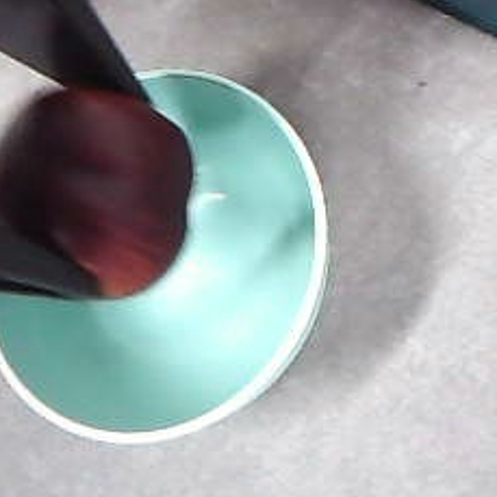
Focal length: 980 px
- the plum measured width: 5.3 cm.
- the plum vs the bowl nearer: The plum.
